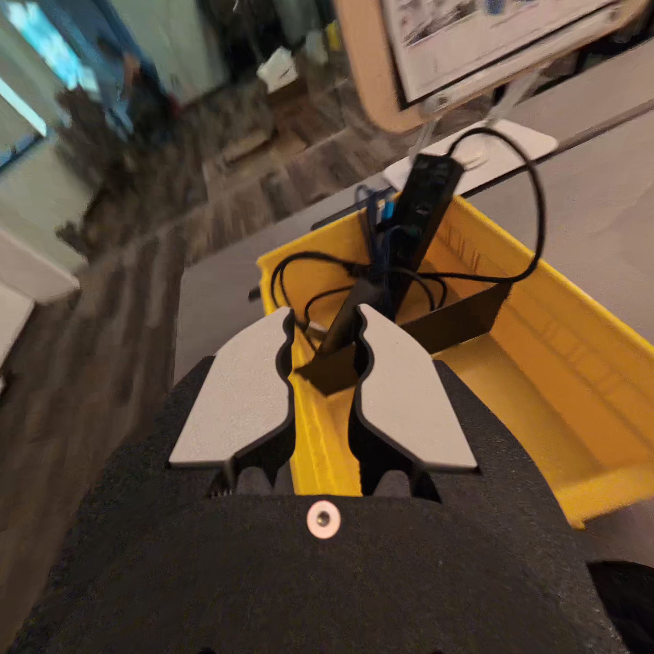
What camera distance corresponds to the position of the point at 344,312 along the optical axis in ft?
0.906

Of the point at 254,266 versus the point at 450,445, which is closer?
the point at 450,445

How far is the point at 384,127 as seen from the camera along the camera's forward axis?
324 mm

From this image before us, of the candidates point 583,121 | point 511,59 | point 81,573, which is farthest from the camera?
point 583,121

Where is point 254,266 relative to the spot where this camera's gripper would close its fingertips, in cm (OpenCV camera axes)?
(-12.7, -9.9, 34.2)

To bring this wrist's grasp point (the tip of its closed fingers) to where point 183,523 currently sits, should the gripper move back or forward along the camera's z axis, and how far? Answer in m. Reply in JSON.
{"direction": "back", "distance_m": 0.096}

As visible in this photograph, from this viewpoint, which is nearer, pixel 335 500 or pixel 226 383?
pixel 335 500

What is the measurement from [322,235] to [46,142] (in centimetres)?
531.0

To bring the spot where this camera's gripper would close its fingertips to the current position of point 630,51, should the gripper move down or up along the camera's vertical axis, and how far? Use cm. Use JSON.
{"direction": "up", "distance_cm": 48.0}

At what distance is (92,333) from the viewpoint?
1975mm

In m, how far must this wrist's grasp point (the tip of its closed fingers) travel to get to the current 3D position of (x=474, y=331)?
0.198

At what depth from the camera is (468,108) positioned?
1961mm

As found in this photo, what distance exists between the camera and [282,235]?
512 millimetres

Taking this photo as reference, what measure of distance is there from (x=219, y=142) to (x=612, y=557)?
14.881 ft

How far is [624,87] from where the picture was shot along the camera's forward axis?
43.6cm

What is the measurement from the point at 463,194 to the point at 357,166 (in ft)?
6.207

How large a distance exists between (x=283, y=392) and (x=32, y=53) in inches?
275.13

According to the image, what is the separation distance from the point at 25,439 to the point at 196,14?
684.2 cm

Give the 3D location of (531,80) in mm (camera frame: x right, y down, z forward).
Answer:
(280, -338, 376)

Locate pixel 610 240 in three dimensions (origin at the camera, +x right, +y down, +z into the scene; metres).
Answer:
(0.310, -0.095, 0.300)

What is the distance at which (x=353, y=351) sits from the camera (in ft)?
0.784

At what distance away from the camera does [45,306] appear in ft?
8.227

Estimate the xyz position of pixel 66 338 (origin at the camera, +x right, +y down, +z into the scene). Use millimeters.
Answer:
(-1956, 83, 2061)

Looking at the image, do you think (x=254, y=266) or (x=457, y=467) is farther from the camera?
(x=254, y=266)

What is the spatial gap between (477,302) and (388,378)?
0.189 m

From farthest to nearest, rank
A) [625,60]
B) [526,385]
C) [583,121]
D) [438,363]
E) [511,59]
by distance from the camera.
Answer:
1. [625,60]
2. [583,121]
3. [511,59]
4. [526,385]
5. [438,363]

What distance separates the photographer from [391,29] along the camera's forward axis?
0.922ft
